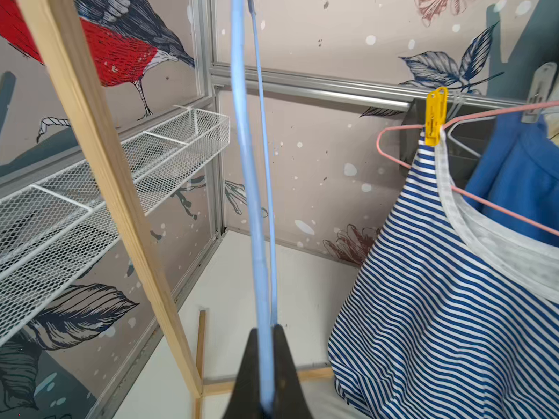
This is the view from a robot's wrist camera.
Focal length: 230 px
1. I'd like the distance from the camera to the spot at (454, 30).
roughly 41.3 centimeters
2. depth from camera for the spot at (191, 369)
roughly 32.8 centimeters
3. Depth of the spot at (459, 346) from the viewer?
roughly 32.7 centimeters
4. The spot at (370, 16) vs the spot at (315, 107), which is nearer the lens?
the spot at (370, 16)
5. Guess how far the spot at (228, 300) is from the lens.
roughly 54.5 centimeters
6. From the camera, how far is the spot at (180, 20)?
roughly 41.0 centimeters
